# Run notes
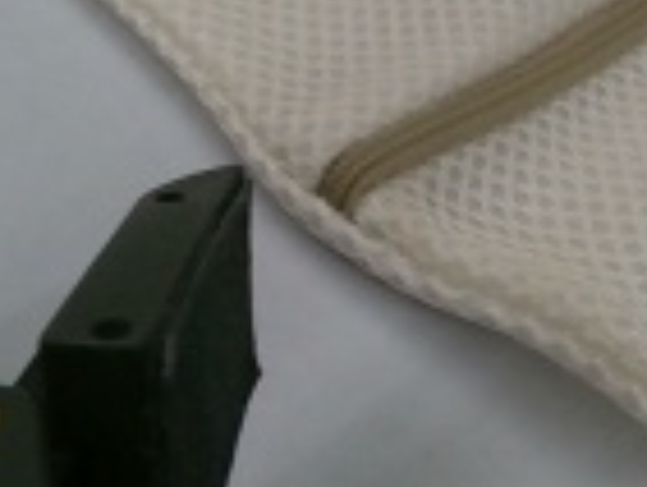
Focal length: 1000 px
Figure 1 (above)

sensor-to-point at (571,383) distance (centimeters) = 15.2
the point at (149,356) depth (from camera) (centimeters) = 7.5
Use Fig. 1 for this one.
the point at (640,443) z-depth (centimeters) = 14.5
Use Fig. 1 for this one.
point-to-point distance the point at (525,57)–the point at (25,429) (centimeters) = 14.1
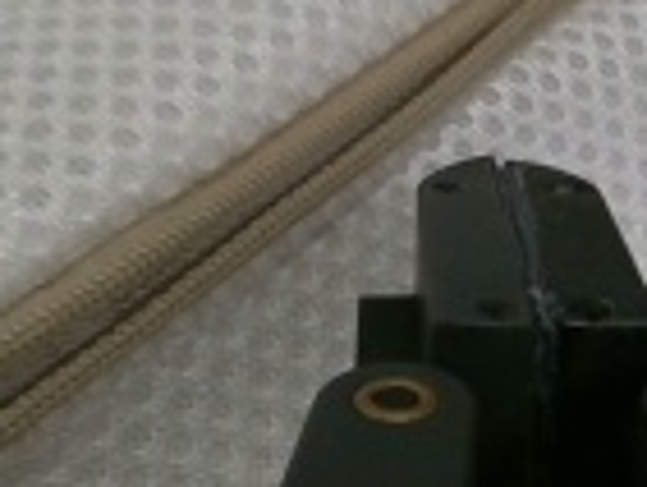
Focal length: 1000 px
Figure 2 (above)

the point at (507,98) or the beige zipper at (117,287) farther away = point at (507,98)
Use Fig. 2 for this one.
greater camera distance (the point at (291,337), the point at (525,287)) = point at (291,337)
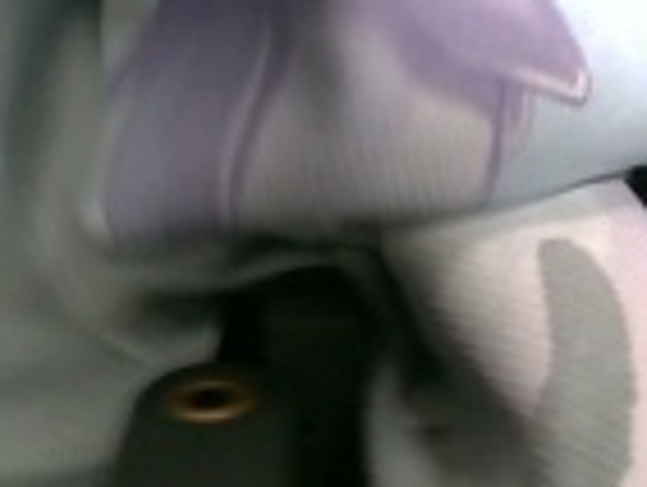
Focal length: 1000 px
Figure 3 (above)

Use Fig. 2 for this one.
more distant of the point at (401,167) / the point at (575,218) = point at (401,167)
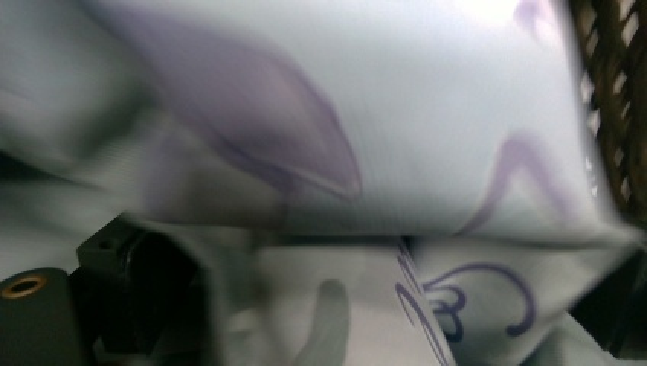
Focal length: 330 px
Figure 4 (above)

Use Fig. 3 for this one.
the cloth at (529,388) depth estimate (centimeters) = 7.0
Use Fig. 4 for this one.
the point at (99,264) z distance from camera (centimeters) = 7.0
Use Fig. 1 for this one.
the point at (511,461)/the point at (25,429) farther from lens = point at (511,461)
